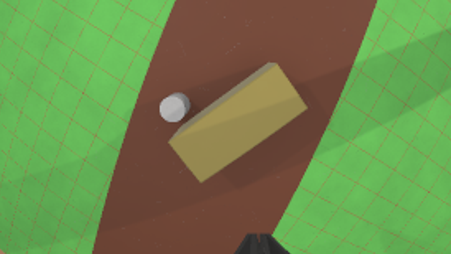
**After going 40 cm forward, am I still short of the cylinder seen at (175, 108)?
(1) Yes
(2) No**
2

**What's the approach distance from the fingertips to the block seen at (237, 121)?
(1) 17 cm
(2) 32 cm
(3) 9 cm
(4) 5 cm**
1

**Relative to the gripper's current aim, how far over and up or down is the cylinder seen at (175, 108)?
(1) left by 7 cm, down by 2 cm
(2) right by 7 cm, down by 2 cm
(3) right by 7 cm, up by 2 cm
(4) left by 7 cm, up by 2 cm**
4

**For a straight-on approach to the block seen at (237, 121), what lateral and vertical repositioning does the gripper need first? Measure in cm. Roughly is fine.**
left by 1 cm, up by 2 cm

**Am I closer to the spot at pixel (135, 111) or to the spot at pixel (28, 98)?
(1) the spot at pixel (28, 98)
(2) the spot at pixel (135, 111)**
2

